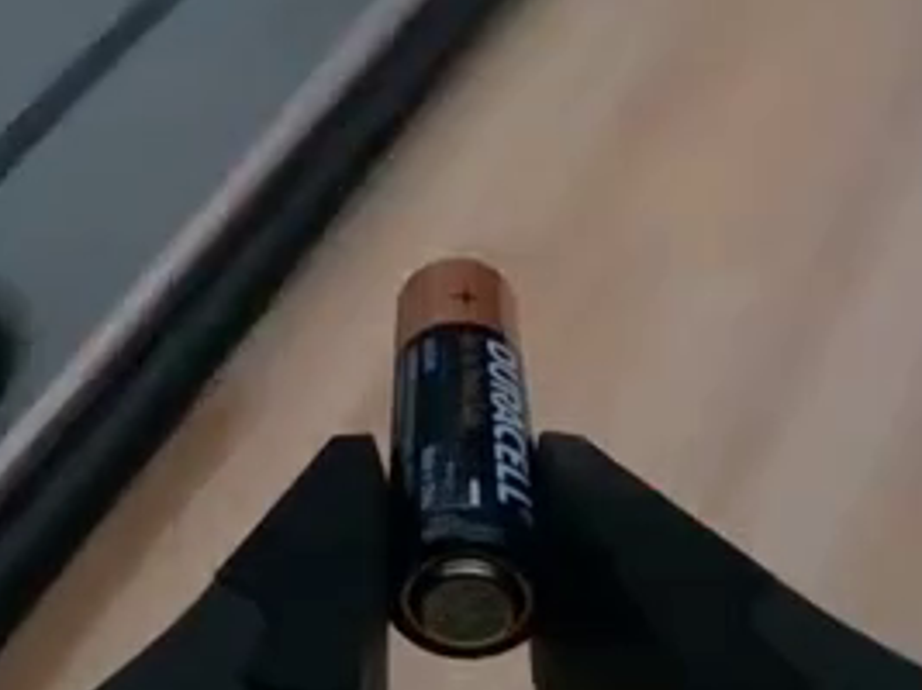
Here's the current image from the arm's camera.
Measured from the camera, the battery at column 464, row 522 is 9 cm away.
